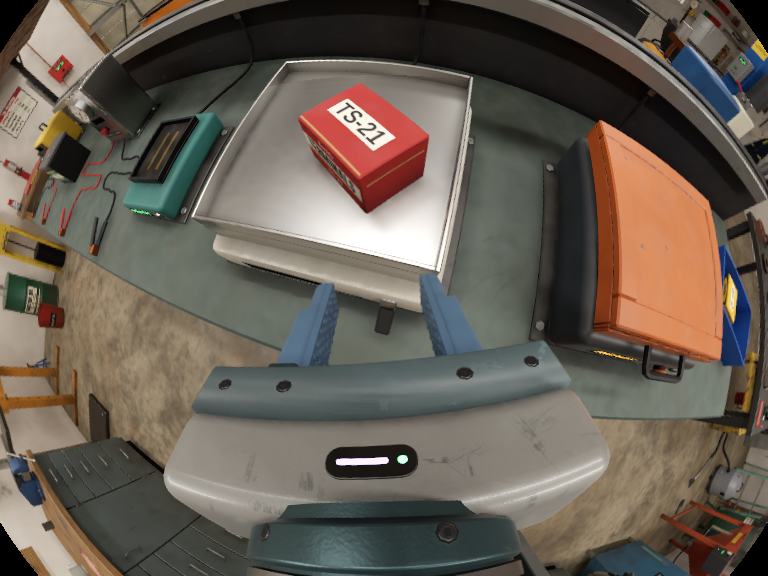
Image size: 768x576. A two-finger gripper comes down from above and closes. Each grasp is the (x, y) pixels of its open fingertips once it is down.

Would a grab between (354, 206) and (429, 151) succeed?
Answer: Yes

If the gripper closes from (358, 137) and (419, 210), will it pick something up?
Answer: No

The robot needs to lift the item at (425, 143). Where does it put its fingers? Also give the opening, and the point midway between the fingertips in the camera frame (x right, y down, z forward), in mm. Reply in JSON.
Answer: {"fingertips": [[339, 198], [429, 146]], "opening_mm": 88, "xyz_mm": [2, -94, 201]}

